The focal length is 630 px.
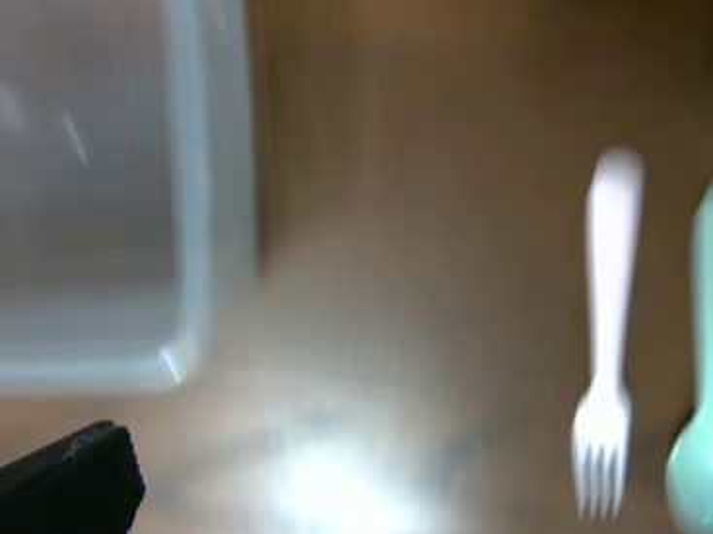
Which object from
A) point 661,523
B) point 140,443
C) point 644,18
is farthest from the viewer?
point 140,443

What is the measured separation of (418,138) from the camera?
11.48 inches

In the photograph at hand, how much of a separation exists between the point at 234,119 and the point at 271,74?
2.7 cm

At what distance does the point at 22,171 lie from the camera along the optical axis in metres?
0.32

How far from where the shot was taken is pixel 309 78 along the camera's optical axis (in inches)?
11.67

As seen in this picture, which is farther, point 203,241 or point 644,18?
point 203,241

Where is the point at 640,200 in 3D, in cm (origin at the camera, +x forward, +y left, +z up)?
(27.8, -13.1, 3.1)

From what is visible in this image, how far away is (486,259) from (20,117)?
234mm

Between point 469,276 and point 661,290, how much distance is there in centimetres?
9.1

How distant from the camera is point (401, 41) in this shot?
0.943 feet

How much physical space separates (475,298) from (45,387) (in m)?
0.22

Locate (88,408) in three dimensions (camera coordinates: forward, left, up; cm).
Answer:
(33.5, 13.3, -7.1)

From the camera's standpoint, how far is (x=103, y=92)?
12.28 inches

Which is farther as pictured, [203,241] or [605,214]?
[203,241]

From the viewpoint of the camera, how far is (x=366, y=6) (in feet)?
0.94

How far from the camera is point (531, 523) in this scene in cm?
30.5

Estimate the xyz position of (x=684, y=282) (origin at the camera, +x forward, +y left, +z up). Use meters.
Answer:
(0.279, -0.154, -0.007)

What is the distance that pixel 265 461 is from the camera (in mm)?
324

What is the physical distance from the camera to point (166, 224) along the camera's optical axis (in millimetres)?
315

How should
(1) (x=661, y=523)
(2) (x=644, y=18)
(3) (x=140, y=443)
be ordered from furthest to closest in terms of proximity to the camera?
1. (3) (x=140, y=443)
2. (1) (x=661, y=523)
3. (2) (x=644, y=18)

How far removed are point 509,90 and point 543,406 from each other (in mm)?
151

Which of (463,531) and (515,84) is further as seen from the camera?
(463,531)

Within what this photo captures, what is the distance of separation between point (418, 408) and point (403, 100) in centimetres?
14.8
